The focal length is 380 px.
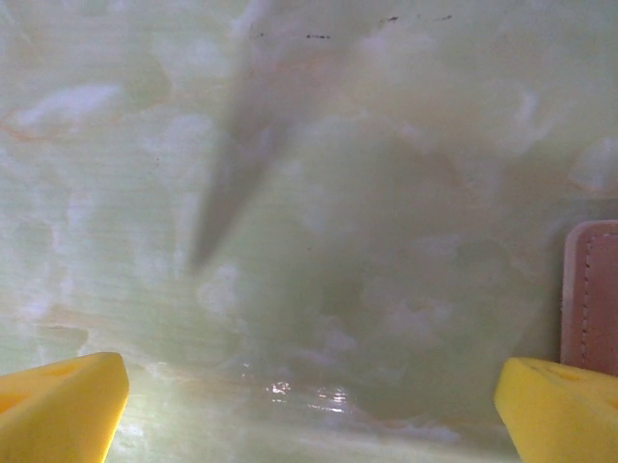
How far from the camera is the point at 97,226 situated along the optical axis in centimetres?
10.0

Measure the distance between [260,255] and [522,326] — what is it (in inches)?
2.59

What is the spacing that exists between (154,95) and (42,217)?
0.05 meters

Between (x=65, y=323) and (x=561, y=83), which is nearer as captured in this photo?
(x=561, y=83)

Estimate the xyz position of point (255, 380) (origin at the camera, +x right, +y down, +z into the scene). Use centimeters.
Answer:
(-1.4, 4.0, 10.0)

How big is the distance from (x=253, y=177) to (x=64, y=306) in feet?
0.21

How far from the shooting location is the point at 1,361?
11.0 centimetres

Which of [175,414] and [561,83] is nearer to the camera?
[561,83]

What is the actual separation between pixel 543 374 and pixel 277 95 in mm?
84

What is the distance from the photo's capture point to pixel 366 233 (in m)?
0.09

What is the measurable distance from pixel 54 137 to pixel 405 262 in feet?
0.31

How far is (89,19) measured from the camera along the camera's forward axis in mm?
93

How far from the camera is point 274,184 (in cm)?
9.3

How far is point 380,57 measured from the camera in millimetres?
86

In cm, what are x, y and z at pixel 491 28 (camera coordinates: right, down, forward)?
(4.0, -4.4, 8.2)

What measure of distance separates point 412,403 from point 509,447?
0.085 feet

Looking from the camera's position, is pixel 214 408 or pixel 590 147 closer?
pixel 590 147

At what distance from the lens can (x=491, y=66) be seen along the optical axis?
8.3cm

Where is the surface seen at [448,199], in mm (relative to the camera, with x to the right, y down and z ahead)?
(32, -7, 88)

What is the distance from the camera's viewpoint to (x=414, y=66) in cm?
8.5

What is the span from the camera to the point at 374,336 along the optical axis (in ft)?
0.31
